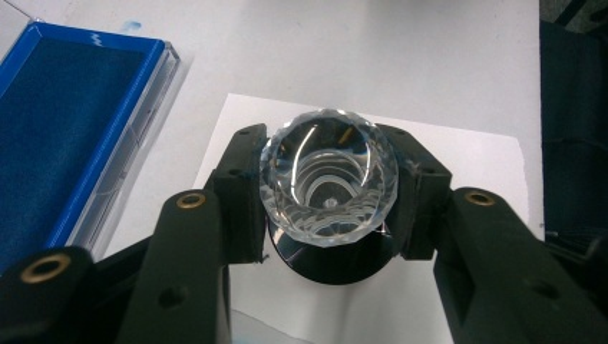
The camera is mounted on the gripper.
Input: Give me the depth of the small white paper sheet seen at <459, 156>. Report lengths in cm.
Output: Somewhere near 13.8 cm.
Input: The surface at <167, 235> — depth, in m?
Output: Close to 0.064 m.
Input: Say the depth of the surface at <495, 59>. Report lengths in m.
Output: I'd estimate 0.154 m.
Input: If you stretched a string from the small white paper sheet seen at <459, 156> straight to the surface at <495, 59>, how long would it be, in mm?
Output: Estimated: 58 mm.
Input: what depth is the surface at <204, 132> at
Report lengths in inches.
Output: Approximately 6.1 in.
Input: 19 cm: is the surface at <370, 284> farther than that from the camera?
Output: No.
